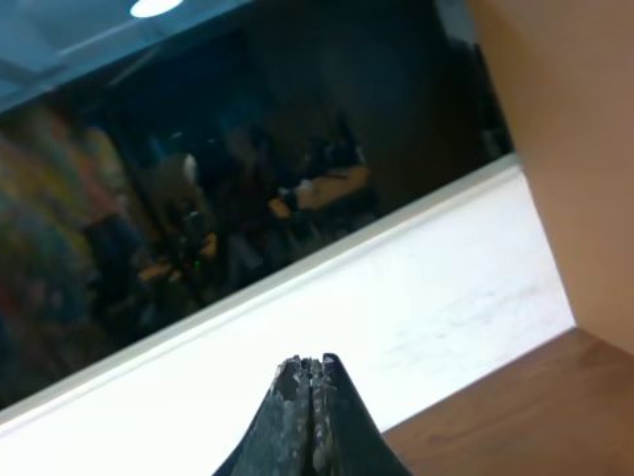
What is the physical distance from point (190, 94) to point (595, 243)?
3.185ft

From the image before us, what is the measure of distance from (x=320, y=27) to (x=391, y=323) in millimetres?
745

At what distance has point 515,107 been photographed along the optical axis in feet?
2.423

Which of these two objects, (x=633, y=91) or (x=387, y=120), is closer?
(x=633, y=91)

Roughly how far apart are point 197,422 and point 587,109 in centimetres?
80.3

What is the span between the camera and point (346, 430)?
63mm

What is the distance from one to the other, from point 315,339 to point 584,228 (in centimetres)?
49.7

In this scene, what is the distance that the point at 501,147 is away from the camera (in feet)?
2.860

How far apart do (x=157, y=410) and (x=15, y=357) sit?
69.7cm

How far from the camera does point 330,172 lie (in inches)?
45.31

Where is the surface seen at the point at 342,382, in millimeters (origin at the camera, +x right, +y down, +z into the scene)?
(5, 27, 80)

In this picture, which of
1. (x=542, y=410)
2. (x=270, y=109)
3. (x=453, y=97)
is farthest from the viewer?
(x=270, y=109)

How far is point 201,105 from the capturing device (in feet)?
3.707

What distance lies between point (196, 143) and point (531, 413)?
0.981m

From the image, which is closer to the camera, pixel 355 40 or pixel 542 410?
pixel 542 410

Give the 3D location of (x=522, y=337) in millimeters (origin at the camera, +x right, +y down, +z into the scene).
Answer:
(409, 199, 868)

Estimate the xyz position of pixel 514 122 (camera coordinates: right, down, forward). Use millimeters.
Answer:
(345, -202, 759)

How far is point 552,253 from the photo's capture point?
2.744 feet

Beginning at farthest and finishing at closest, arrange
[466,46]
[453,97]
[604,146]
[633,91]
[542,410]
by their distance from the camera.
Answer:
[453,97], [466,46], [542,410], [604,146], [633,91]

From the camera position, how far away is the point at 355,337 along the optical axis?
0.804 metres

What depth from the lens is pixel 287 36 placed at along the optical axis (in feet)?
3.590

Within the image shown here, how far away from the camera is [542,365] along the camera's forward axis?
83.2 cm

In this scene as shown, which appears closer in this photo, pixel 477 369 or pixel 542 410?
pixel 542 410
